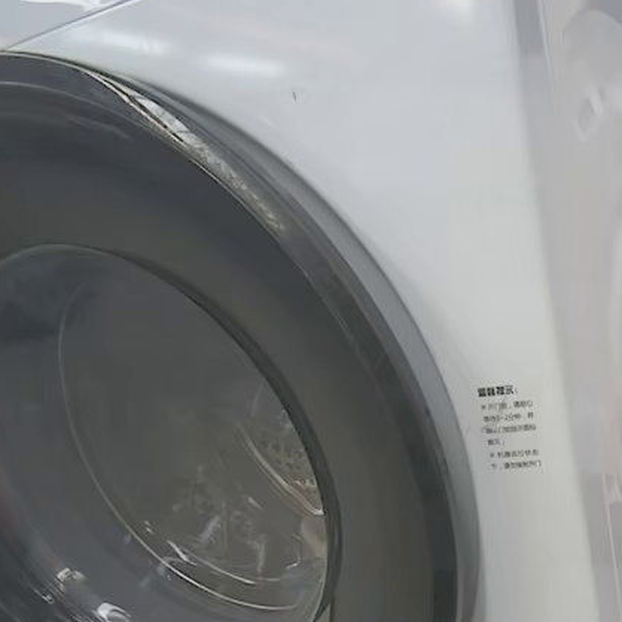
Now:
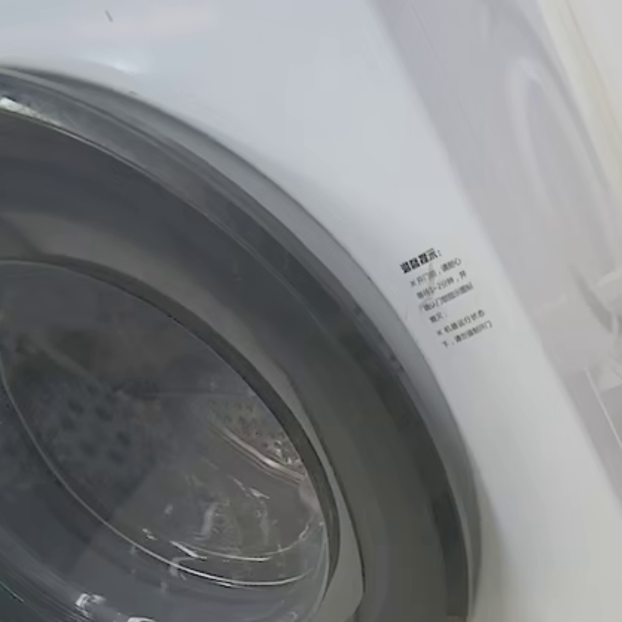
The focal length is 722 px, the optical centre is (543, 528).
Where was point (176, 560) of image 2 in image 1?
[167, 558]
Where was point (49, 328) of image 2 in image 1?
[134, 321]
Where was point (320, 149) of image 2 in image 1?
[444, 268]
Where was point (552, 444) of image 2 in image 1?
[559, 579]
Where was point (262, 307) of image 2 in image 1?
[345, 384]
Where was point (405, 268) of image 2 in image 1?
[481, 392]
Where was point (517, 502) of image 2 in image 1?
[509, 618]
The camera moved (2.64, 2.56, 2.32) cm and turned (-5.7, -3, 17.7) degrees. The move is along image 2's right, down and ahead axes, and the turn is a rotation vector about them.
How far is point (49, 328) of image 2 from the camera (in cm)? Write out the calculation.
Same point in image 1: (134, 321)
Lens distortion: too large to triangulate
Depth by eye ~ 39.5 cm
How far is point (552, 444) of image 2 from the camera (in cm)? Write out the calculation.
Same point in image 1: (559, 579)
Lens distortion: small
Corrected for the turn = (559, 579) rotated by (5.7, 3, -17.7) degrees = (600, 495)
Parallax in y = 495 - 444 = 51 px
Pixels from centre = 495 - 528 = -33 px
Depth = (focal length * move down - pixels from centre * move ahead) / parallax = (722 * 2.56 - (-33) * 2.32) / 51 = (1848.32 - (-76.56)) / 51 = 1924.88 / 51 = 37.7 cm
